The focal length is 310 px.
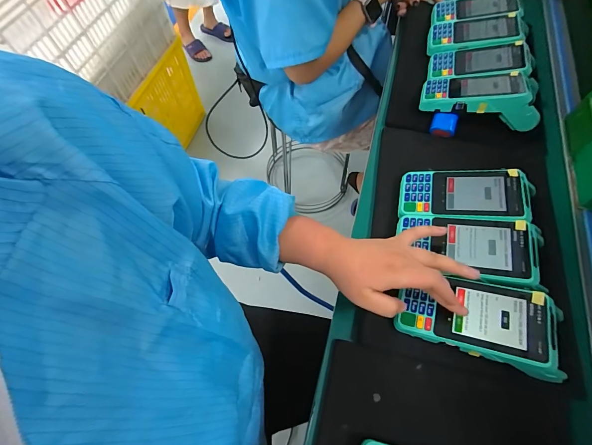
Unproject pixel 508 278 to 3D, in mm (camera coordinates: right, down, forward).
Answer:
(233, 61, 335)

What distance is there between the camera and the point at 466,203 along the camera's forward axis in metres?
0.392

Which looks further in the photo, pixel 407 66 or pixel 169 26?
pixel 169 26

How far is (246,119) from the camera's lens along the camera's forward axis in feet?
4.746

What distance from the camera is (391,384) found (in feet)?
1.113

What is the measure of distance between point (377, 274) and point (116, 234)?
230 mm

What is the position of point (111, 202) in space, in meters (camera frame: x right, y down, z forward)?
(-0.107, -0.011, 0.178)

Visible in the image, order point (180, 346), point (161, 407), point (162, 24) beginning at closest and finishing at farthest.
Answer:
1. point (161, 407)
2. point (180, 346)
3. point (162, 24)

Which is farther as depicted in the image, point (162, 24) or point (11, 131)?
point (162, 24)

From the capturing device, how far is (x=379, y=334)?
0.360 m

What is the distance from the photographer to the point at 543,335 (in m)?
0.303

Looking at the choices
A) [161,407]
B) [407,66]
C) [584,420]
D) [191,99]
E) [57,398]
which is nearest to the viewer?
[57,398]

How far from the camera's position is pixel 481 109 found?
47.0 centimetres

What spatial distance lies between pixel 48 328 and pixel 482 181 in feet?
1.496

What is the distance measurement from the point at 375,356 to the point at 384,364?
0.040 feet

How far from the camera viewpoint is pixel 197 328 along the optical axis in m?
0.223

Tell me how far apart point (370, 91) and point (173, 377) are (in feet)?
2.380

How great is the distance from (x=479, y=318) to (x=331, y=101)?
21.26 inches

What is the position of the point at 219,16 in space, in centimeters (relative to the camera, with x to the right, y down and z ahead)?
(-47.5, -127.8, 189.9)

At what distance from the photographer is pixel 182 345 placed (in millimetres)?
211

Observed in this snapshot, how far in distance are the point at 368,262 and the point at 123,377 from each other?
231 mm

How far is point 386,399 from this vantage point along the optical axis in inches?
13.08

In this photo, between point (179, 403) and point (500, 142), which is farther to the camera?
point (500, 142)
